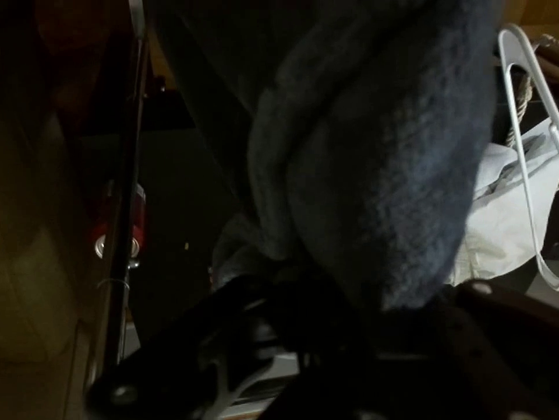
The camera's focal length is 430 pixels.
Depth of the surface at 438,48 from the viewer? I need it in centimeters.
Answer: 8.4 cm
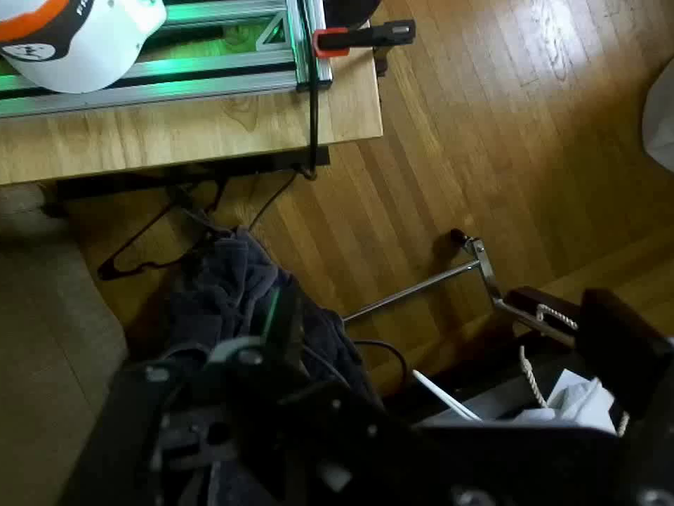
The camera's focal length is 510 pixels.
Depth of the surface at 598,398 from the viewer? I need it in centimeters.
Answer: 95.3 cm
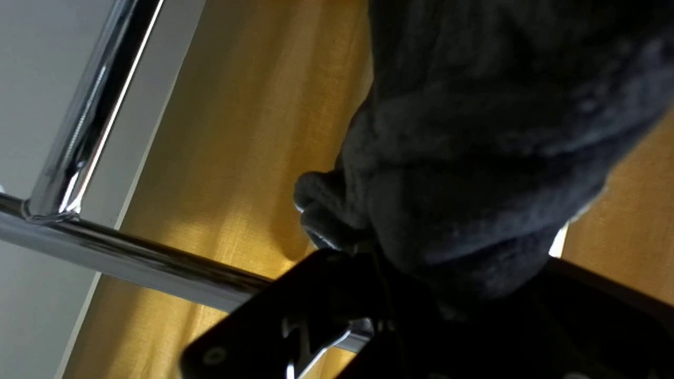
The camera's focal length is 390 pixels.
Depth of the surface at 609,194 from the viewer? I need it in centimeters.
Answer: 103.0 cm
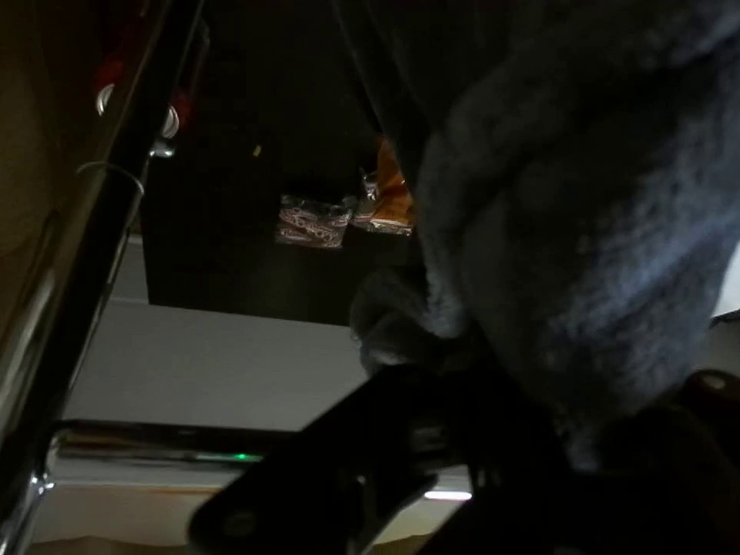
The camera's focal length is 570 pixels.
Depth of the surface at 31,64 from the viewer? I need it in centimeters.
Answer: 62.4 cm
